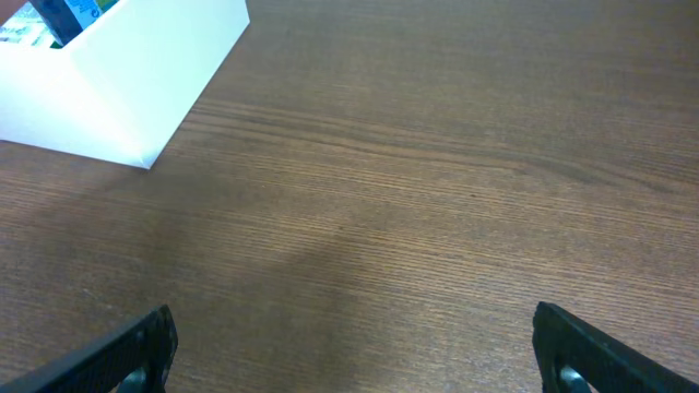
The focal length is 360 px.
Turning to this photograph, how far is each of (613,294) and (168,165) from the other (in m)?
0.292

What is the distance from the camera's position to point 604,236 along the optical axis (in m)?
0.220

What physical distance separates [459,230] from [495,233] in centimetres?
2.2

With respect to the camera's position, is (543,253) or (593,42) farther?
(593,42)

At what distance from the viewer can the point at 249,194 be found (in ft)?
0.776

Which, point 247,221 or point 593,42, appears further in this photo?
point 593,42

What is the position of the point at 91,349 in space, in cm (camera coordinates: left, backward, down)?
(5.0, -6.8, 3.0)

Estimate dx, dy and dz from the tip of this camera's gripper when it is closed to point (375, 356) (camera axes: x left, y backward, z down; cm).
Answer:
(-1.5, -8.7, 4.8)

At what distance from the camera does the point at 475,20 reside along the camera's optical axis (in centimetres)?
35.4

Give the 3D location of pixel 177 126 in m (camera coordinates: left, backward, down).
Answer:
(0.128, -0.268, -0.053)

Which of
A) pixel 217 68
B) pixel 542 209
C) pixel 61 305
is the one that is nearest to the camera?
pixel 61 305

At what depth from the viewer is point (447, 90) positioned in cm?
29.5

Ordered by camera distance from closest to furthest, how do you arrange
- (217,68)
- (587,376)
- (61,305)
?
(587,376), (61,305), (217,68)

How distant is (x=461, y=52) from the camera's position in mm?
323

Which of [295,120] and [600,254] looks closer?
[600,254]

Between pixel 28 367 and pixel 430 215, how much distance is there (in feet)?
0.763

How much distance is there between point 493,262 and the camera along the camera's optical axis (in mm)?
210

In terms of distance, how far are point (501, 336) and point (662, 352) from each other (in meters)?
0.082

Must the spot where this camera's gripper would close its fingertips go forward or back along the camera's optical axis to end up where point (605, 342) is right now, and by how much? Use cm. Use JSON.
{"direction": "back", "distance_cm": 2.4}

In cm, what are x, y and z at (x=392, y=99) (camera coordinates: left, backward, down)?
(-3.8, -28.8, -7.8)

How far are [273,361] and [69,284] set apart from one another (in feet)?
0.422

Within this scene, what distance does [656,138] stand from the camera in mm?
266

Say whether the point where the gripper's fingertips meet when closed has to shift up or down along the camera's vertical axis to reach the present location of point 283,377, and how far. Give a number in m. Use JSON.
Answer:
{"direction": "down", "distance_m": 0.056}

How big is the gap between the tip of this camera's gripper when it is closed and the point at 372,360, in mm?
100

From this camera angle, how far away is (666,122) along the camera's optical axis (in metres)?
0.275

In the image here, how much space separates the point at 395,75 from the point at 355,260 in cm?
17.4

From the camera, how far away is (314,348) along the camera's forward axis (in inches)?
7.22
